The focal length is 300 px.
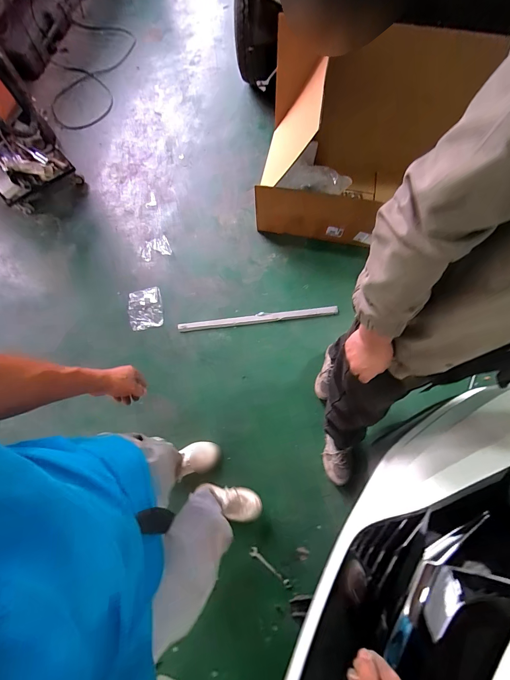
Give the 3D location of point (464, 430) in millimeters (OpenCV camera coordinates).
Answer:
(488, 207, 715)

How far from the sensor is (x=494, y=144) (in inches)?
8.93

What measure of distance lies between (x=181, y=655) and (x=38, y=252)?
1.896 m

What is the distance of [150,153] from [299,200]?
1.059 metres

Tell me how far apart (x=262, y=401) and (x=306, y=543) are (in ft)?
1.816

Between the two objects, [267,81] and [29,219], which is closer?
[267,81]

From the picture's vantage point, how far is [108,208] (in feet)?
5.335

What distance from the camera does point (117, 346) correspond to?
4.721 ft

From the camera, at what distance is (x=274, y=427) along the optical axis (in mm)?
1336

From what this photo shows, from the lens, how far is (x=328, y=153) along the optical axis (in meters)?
1.541

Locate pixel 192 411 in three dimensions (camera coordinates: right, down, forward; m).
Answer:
(-0.278, 0.314, 1.361)

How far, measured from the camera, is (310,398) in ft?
4.358

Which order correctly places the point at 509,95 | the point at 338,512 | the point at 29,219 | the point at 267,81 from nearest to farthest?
the point at 509,95
the point at 338,512
the point at 267,81
the point at 29,219

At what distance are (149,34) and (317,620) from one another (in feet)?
9.651

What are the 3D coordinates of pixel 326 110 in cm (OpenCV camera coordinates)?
(32.2, -104.1, 128.0)

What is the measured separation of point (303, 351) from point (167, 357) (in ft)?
2.106

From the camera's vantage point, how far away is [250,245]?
1559 mm

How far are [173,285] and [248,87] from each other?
4.373 ft

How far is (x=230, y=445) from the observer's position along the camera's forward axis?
132.1cm

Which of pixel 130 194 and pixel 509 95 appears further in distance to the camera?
pixel 130 194

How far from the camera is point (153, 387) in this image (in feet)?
4.528

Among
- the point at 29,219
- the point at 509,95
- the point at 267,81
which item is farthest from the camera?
the point at 29,219
